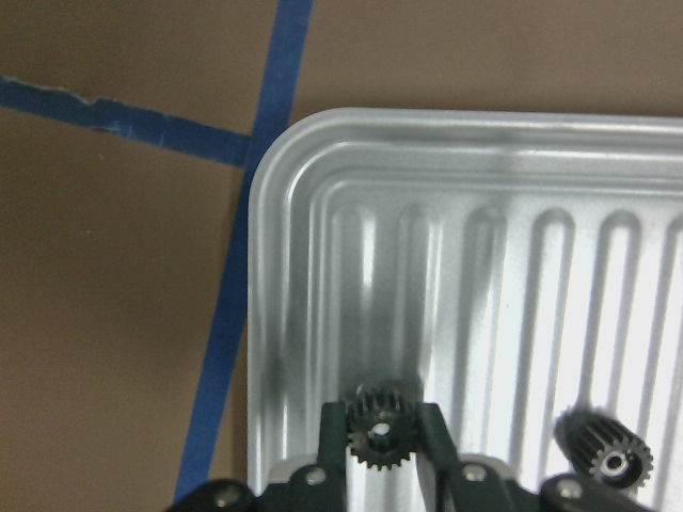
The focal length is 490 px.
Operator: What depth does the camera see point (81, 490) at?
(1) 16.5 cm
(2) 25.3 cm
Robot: (1)
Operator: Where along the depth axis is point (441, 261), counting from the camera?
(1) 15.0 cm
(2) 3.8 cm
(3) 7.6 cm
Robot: (1)
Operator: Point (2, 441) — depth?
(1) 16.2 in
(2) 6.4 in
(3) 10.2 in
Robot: (2)
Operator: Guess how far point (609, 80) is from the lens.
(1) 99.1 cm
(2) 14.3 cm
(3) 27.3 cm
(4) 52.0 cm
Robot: (2)
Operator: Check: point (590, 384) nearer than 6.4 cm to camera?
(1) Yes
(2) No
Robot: (2)
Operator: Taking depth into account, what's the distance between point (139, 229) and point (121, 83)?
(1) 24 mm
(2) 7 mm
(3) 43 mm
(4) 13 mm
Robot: (3)
